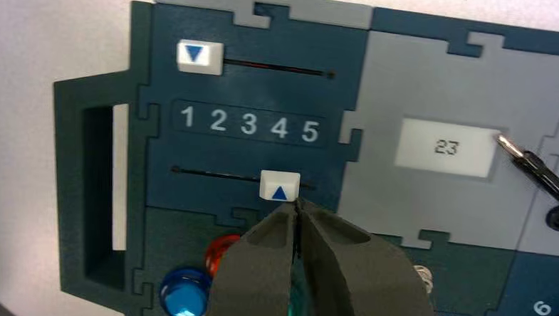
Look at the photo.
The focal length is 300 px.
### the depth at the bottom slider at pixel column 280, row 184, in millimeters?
140 mm.

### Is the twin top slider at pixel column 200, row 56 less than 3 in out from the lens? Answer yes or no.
No.

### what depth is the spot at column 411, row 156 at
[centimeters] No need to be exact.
15 cm.

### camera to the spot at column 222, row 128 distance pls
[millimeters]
149 mm.

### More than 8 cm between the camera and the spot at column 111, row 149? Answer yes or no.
Yes.

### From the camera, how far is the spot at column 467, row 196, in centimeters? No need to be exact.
16 cm.

